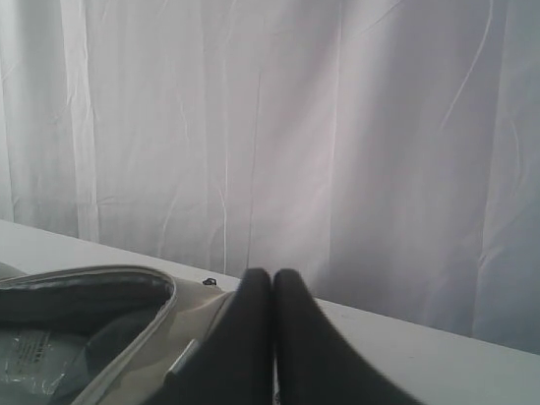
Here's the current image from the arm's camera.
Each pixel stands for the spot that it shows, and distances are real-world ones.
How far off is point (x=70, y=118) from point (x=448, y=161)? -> 31.4 in.
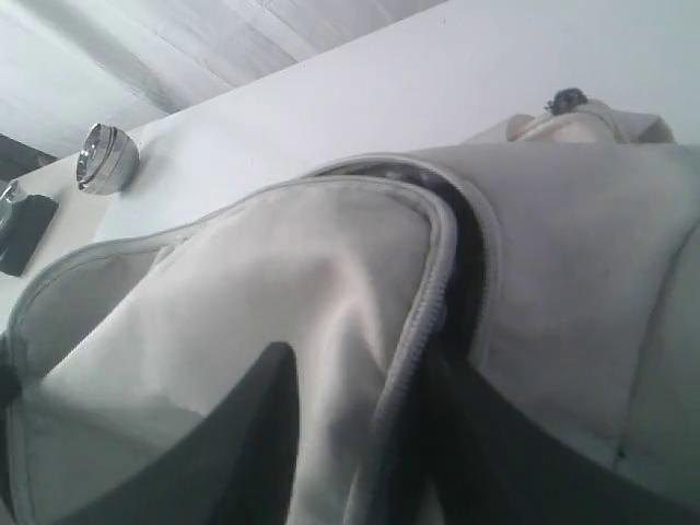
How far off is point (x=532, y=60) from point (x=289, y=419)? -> 16.3 in.
